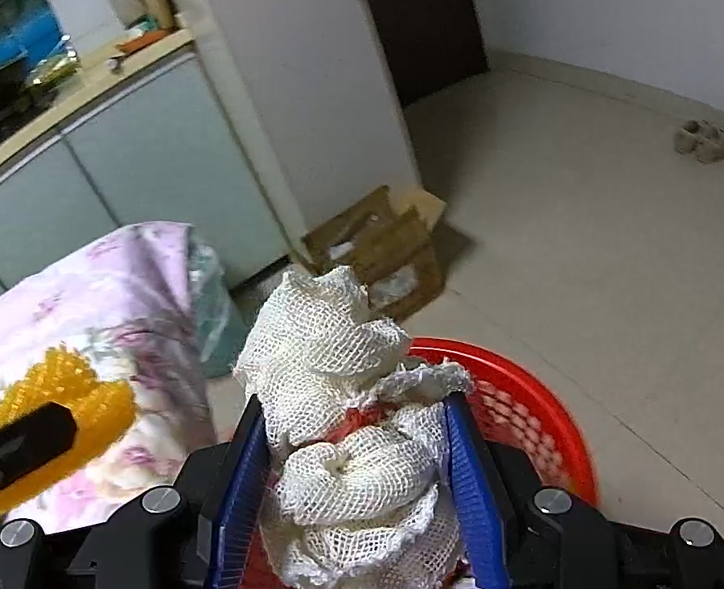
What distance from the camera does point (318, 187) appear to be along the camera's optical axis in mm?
1106

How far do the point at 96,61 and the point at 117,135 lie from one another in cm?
49.6

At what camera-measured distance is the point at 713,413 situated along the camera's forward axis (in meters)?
0.78

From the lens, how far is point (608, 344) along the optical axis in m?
0.98

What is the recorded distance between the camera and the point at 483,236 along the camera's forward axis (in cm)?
134.2

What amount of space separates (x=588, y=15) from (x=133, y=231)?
185.8cm

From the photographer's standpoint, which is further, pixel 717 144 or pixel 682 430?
pixel 717 144

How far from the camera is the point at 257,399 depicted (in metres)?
0.12

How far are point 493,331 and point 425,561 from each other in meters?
1.04

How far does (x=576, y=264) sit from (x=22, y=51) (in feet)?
5.87

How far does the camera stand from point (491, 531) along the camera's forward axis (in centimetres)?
7.2

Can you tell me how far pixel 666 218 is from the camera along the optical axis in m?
1.18

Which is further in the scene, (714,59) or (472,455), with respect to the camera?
(714,59)

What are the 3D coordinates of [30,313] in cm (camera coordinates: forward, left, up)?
(43.4, 34.5, -2.1)

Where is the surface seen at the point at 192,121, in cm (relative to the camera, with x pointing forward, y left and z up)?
(112.9, 42.0, 43.0)

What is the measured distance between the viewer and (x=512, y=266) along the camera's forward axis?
1.23 metres

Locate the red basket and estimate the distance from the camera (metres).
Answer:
(532, 412), 0.247 metres
